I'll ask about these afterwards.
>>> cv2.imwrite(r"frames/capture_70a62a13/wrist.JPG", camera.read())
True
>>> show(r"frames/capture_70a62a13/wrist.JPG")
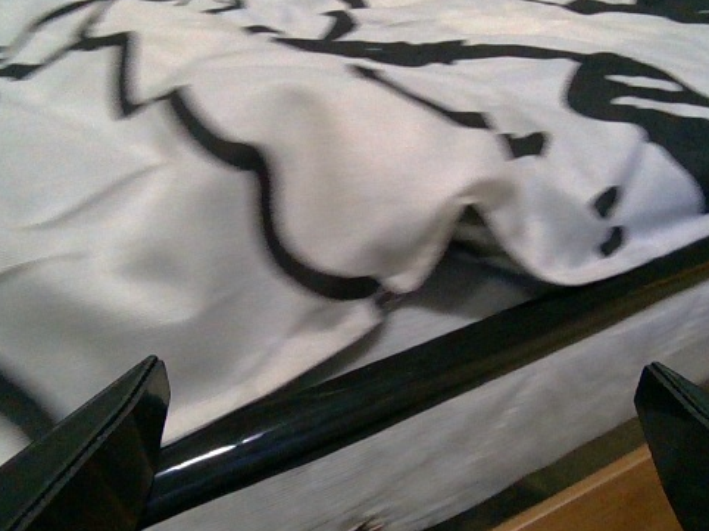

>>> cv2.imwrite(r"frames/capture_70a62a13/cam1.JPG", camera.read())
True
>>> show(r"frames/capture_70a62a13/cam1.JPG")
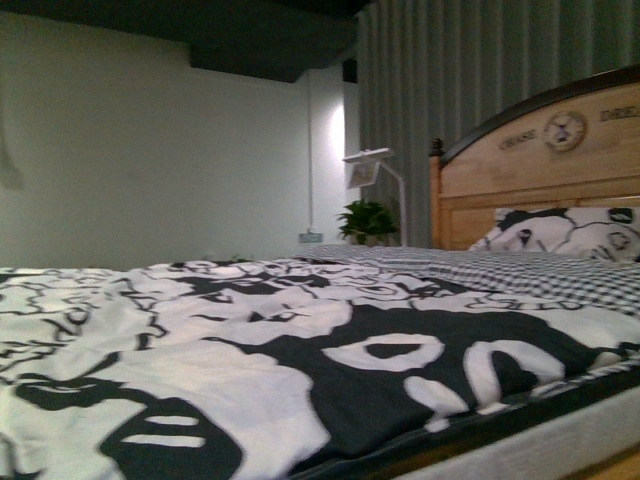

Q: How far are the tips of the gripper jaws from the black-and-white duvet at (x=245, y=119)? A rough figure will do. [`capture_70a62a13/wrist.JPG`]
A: 0.08m.
